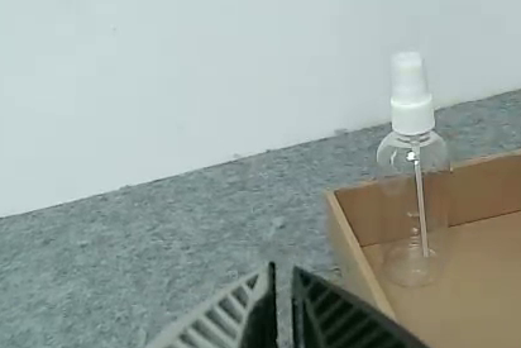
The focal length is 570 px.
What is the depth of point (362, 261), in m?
0.309
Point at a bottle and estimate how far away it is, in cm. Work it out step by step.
Position in the image: (412, 158)
Edges: (378, 169), (449, 169)
Size in the image = 449 − 378 = 71 px
True size ≈ 4.2 cm
Depth = focal length × true size ÷ size in the image = 570 × 4.2 ÷ 71 = 33.7 cm
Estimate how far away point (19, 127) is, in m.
0.450
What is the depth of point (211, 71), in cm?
48.3
